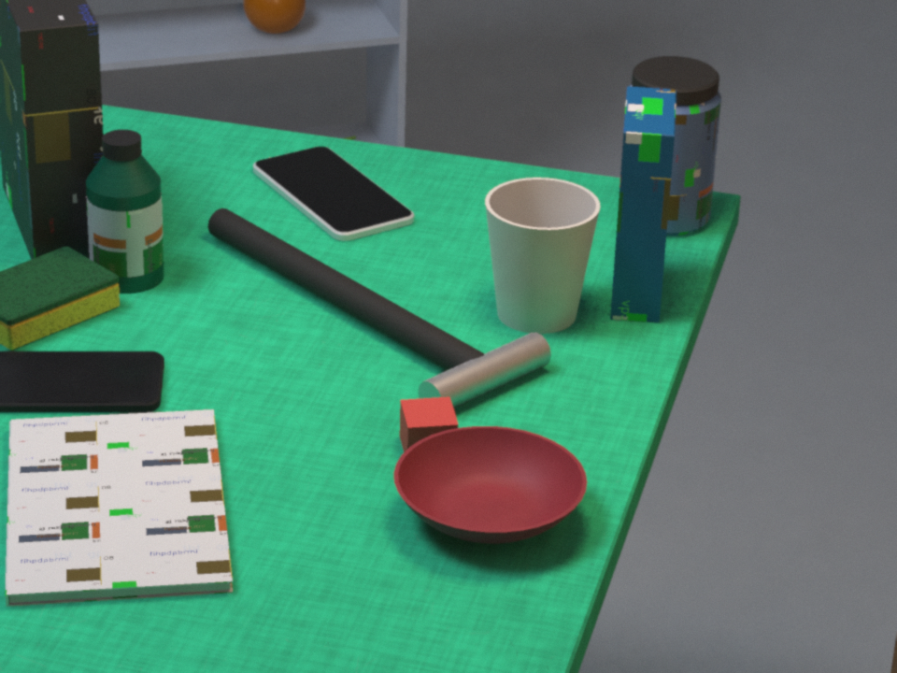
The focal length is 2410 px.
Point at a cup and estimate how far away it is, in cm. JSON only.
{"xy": [540, 250], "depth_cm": 180.9}
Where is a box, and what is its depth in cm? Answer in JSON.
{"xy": [643, 204], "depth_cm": 182.7}
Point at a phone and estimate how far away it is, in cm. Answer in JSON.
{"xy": [333, 193], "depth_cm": 203.6}
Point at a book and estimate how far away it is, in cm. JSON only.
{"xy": [115, 508], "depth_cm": 161.8}
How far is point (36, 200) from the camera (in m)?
1.893
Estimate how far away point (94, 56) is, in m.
1.850
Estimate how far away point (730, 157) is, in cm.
386.4
